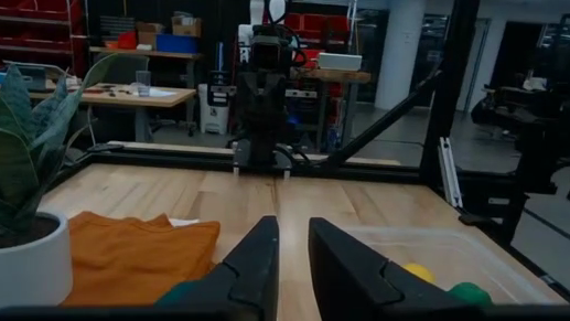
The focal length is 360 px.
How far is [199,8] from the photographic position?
4926 millimetres

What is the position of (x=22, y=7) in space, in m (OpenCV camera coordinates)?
(-3.541, -2.071, 4.631)

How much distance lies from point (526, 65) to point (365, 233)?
20.254 feet

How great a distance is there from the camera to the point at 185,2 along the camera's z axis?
4.897 metres

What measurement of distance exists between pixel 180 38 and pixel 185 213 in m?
4.710

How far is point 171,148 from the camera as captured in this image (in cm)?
87.5

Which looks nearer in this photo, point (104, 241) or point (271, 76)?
point (104, 241)

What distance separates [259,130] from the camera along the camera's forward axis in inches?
30.00

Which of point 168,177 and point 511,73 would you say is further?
point 511,73

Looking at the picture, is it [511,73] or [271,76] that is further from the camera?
[511,73]

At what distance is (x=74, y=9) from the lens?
187.00 inches

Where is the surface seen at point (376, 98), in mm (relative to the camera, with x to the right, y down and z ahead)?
(1372, -930, 5548)

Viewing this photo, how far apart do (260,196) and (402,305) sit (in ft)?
1.949

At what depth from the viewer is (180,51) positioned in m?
4.788

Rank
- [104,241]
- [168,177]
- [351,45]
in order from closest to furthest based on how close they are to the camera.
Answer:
[104,241]
[168,177]
[351,45]

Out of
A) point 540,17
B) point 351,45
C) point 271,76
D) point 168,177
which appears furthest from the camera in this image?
point 540,17

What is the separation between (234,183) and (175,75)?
4.638 metres

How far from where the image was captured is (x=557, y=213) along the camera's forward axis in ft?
10.682

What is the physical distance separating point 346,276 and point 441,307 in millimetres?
19

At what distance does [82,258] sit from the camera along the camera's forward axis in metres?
0.397

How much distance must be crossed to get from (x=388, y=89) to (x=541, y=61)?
2.157 meters

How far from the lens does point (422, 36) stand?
540.1 cm

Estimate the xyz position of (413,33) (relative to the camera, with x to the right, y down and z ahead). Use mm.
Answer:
(1856, -1833, 5363)
